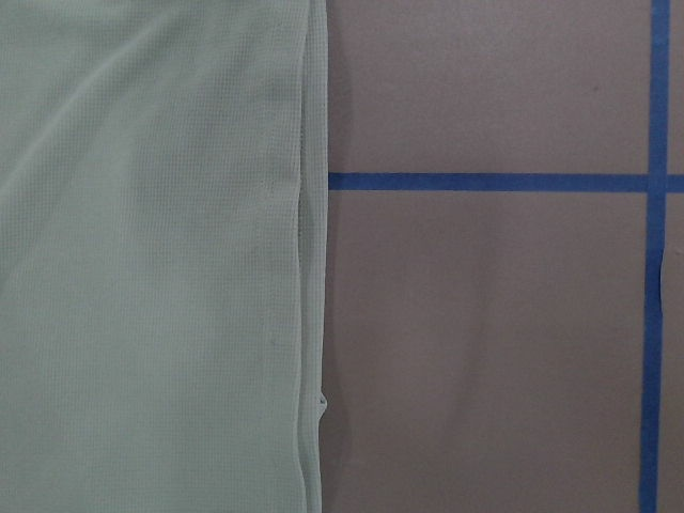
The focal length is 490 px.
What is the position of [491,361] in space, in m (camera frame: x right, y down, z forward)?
(0.082, 0.059, 0.274)

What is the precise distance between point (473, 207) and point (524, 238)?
0.032m

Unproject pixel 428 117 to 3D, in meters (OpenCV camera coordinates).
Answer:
(0.047, -0.077, 0.276)

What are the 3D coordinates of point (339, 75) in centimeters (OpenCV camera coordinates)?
(-0.2, -10.2, 27.9)

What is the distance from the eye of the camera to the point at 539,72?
10.71 inches

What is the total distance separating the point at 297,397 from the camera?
0.911 ft

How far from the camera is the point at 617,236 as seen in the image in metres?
0.269

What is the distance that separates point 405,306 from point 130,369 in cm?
16.1

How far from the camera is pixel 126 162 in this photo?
0.933 feet

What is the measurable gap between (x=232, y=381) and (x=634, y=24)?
29.6 centimetres

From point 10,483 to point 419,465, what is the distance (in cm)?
24.0

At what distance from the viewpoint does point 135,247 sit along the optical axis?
28.1 cm

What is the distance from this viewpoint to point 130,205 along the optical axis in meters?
0.283

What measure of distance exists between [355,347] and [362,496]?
84mm

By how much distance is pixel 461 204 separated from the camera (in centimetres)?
27.5

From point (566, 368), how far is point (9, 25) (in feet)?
1.238

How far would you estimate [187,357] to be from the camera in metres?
0.277

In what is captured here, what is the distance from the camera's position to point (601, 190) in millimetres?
270
